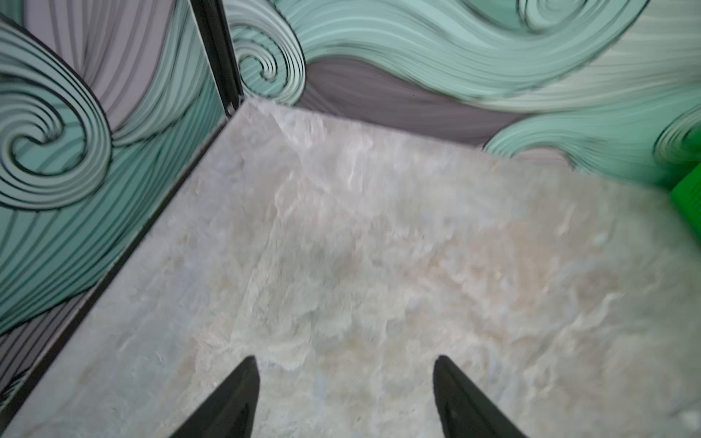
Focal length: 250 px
Estimate, in the real 3D scene, the distance from pixel <453, 374> to pixel <297, 334>.
=> 7.0 in
Tell me if pixel <589, 221> is beyond 20 in from the camera. Write 1 for yes and 0 for no.
=> 0
Is pixel <453, 374> further back in the scene than pixel <294, 257>? Write 1 for yes and 0 for no.
=> 0
